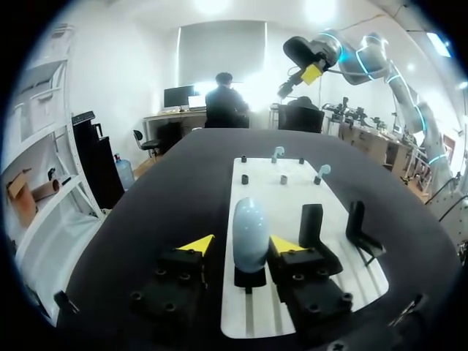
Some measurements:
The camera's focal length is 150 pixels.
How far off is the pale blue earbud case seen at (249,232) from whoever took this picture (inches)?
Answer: approx. 3.4 in
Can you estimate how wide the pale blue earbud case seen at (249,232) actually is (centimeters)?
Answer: approx. 2.3 cm
